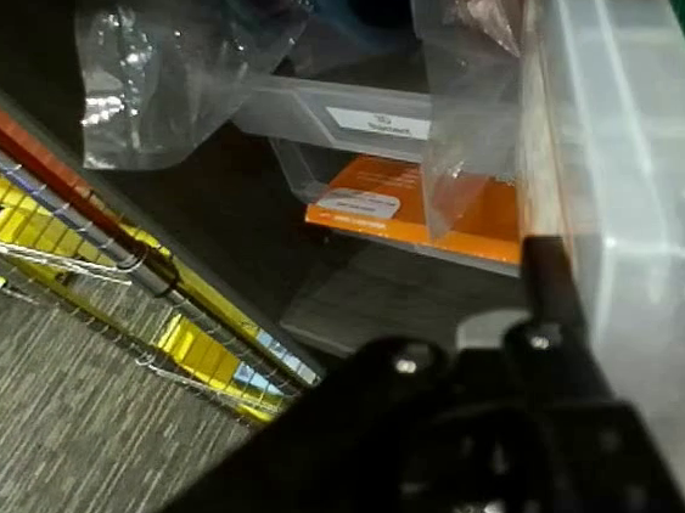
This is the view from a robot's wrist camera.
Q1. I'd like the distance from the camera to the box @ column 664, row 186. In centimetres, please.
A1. 13.1

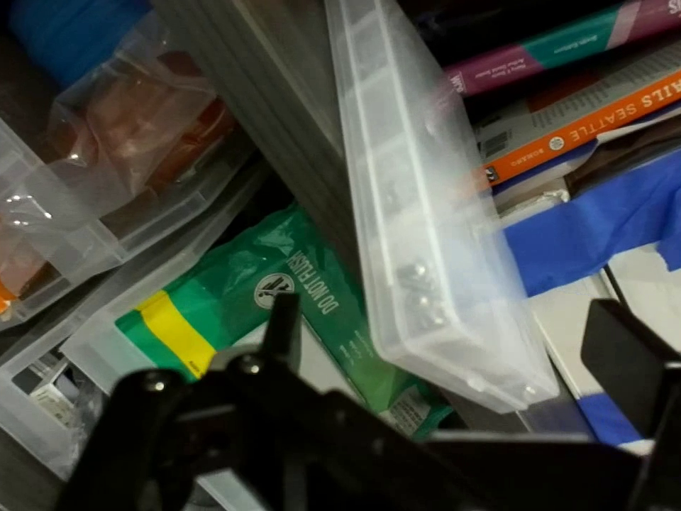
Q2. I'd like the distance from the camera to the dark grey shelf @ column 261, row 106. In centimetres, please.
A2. 17.8

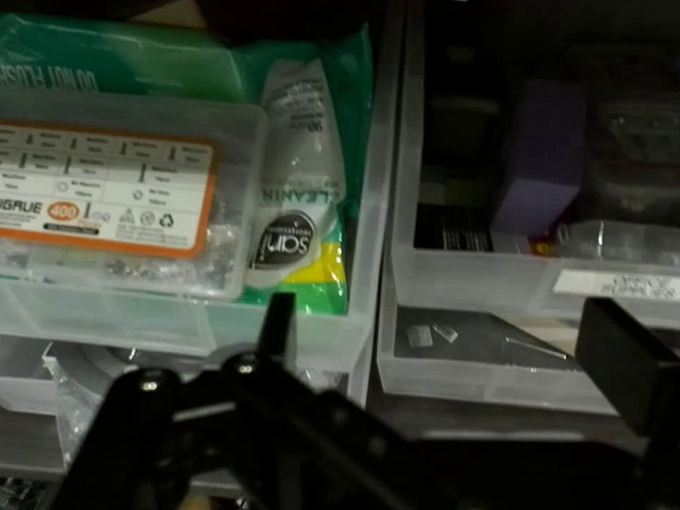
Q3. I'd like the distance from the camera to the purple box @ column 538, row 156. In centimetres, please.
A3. 32.0

